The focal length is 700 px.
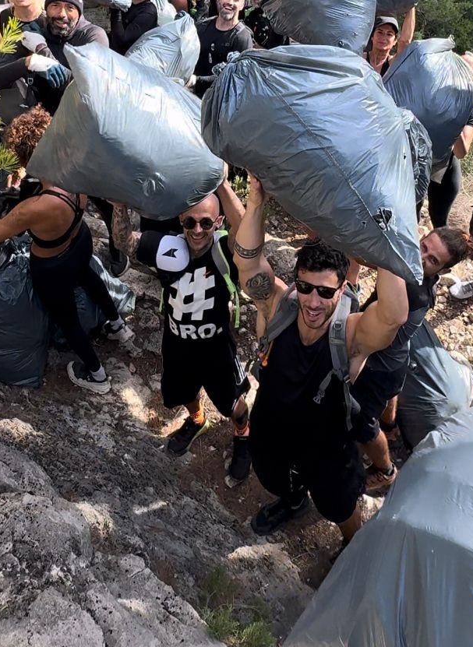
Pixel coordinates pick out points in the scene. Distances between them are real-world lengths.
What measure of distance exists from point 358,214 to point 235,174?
277cm

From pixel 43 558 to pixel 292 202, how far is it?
1.29 m

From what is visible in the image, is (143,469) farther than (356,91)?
Yes

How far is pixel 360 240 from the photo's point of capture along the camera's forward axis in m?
2.02

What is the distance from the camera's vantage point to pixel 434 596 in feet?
5.34

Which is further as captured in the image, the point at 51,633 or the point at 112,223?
the point at 112,223

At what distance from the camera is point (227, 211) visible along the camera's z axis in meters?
2.87

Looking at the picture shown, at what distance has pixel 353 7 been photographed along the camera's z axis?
127 inches

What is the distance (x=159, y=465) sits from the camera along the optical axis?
3330 mm

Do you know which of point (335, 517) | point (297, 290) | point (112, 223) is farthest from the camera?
point (112, 223)

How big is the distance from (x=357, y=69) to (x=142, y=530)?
187cm

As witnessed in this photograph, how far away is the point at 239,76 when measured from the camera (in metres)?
2.08

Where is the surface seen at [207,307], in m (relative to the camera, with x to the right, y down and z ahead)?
(-0.11, -0.07, 2.85)

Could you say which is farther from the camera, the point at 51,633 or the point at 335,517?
the point at 335,517

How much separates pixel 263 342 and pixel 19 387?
58.7 inches

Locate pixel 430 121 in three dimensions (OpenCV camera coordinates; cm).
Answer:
(100, -104, 349)

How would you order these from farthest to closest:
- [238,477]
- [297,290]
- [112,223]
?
[112,223] → [238,477] → [297,290]

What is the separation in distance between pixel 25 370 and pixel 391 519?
6.96 ft

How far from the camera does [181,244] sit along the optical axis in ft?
9.01

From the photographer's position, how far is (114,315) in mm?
3596

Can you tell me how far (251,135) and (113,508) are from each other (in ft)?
5.17

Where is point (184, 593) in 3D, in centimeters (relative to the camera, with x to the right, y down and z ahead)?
(-18, 94, 262)

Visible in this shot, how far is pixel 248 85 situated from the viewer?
2049 millimetres
